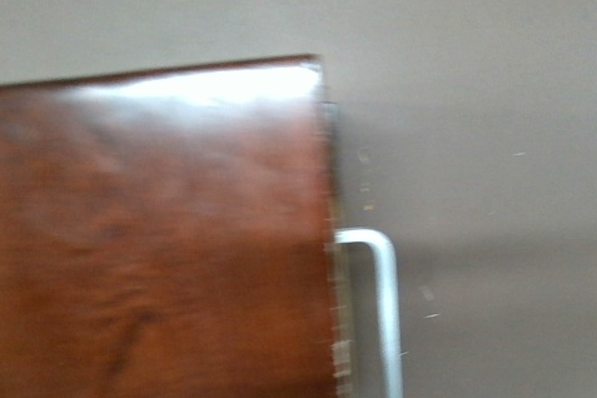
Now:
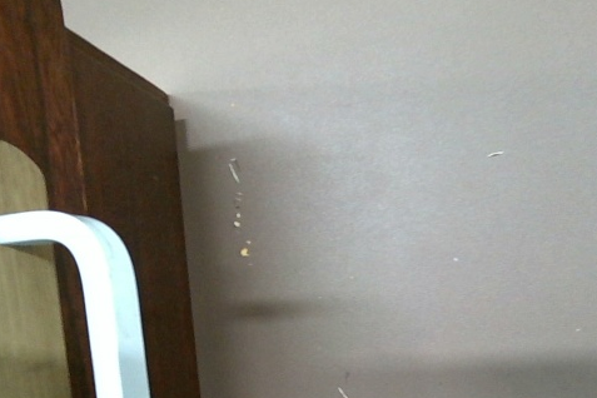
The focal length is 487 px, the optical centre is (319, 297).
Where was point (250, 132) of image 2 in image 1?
[375, 131]
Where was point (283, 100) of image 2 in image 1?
[397, 113]
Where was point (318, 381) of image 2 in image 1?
[408, 283]
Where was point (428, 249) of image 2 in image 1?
[477, 208]
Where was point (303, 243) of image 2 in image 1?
[405, 203]
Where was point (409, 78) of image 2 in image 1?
[475, 107]
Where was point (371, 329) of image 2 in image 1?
[441, 253]
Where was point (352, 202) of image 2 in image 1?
[436, 179]
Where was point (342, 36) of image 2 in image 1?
[436, 76]
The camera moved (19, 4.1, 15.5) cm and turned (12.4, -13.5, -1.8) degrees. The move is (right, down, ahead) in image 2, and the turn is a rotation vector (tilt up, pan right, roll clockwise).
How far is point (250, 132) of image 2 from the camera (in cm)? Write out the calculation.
Match in image 1: (375, 131)
Lens distortion: small
Without the rotation = (375, 131) rotated by (-12.4, 13.5, 1.8) degrees = (495, 240)
Shift in x = 495 − 250 = 245 px
Pixels from centre = 495 − 319 = 176 px
Depth = (focal length × move right − pixels from centre × move ahead) / shift = (487 × 19 − 176 × 15.5) / 245 = (9253 − 2728) / 245 = 6525 / 245 = 26.6 cm
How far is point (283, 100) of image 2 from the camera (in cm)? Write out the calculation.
Match in image 1: (397, 113)
Lens distortion: small
Without the rotation = (397, 113) rotated by (-12.4, 13.5, 1.8) degrees = (518, 222)
Shift in x = 518 − 283 = 235 px
Pixels from centre = 518 − 319 = 199 px
Depth = (focal length × move right − pixels from centre × move ahead) / shift = (487 × 19 − 199 × 15.5) / 235 = (9253 − 3084.5) / 235 = 6168.5 / 235 = 26.2 cm
